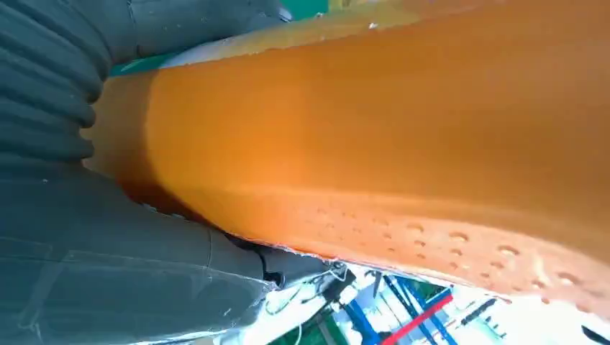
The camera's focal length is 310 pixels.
How far back from the lens is the surface at (329, 282) in centimeters?
100.1

